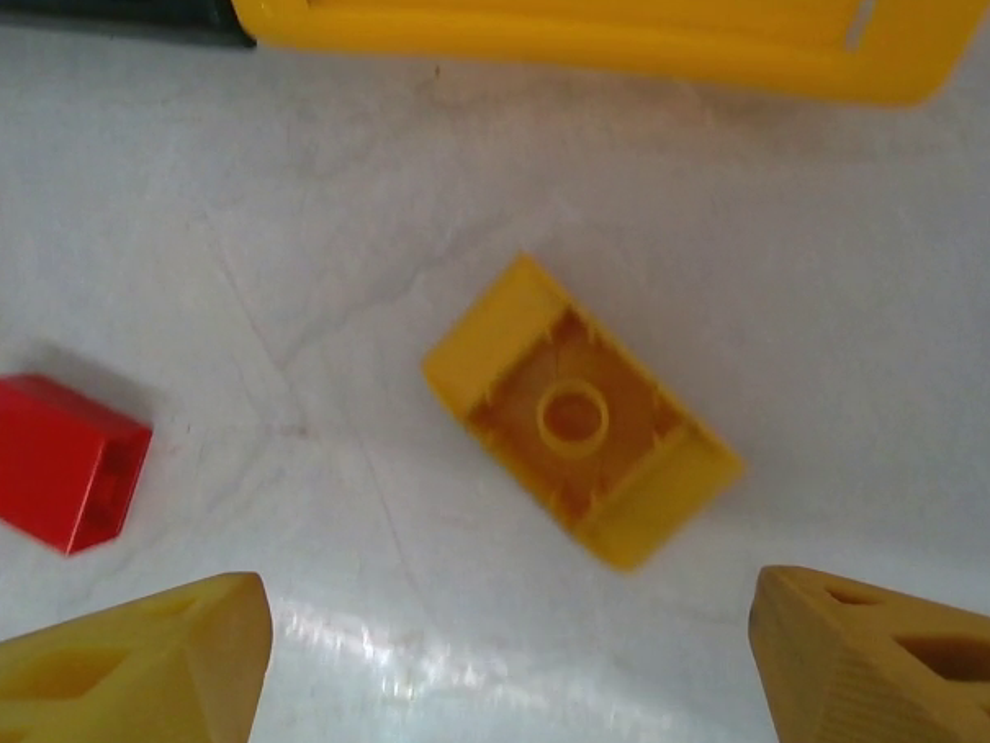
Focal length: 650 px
Which would be the incorrect pick if the instruction was 'take the one on the left in this view', the yellow lego at 555,398 or the red lego at 64,455? The yellow lego.
Would tapping the red lego at 64,455 from the right move it closer to the middle of the image? No.
